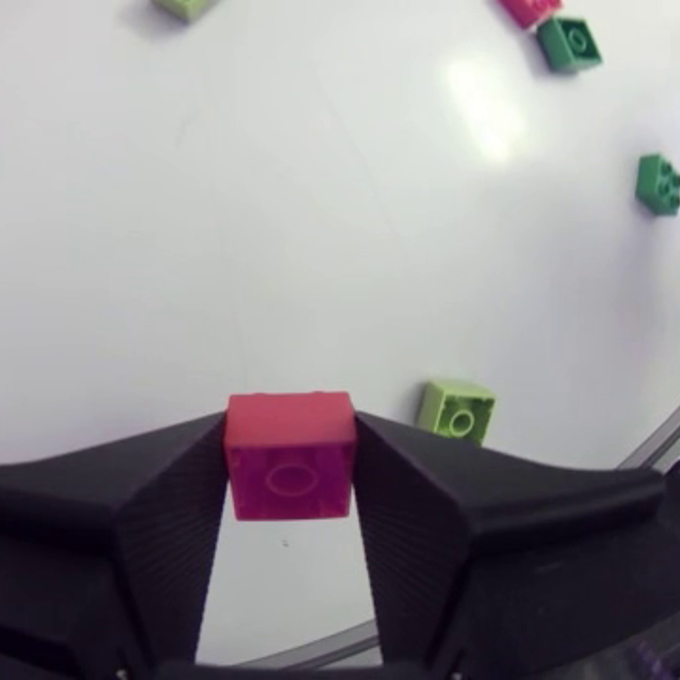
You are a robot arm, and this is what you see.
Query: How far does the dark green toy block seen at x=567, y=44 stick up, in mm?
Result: 22 millimeters
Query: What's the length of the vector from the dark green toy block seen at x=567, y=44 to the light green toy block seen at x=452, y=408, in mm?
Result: 219 millimeters
